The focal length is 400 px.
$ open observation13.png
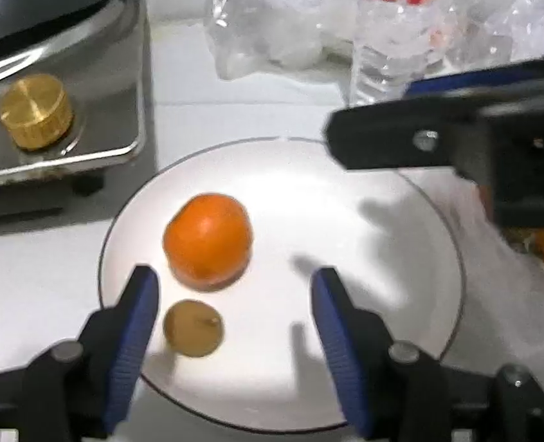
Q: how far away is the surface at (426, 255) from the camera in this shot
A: About 19.9 centimetres.
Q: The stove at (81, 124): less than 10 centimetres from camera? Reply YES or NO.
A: NO.
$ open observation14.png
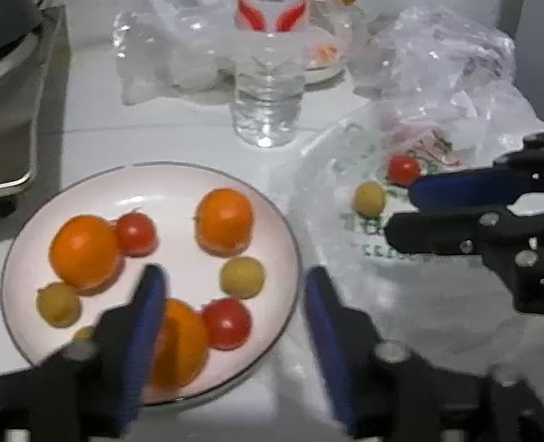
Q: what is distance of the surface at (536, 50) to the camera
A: About 55.7 centimetres.
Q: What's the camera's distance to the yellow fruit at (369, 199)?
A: About 28.7 centimetres.
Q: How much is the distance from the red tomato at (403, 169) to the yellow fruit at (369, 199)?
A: About 5.7 centimetres.
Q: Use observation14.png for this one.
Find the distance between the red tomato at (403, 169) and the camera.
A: About 32.0 centimetres.
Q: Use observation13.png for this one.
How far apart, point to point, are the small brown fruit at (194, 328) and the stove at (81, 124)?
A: About 12.4 centimetres.
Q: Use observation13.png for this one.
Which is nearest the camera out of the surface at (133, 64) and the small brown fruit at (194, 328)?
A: The small brown fruit at (194, 328).
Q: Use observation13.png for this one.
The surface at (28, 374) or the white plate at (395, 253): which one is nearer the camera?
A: The surface at (28, 374).
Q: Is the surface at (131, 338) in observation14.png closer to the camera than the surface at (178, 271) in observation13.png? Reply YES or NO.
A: YES.
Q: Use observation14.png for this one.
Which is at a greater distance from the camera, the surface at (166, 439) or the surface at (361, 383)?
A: The surface at (166, 439).
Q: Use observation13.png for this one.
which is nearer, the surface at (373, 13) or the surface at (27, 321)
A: The surface at (27, 321).
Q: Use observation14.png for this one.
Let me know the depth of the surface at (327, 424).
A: About 18.4 centimetres.
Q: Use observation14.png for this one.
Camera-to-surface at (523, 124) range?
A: About 34.0 centimetres.
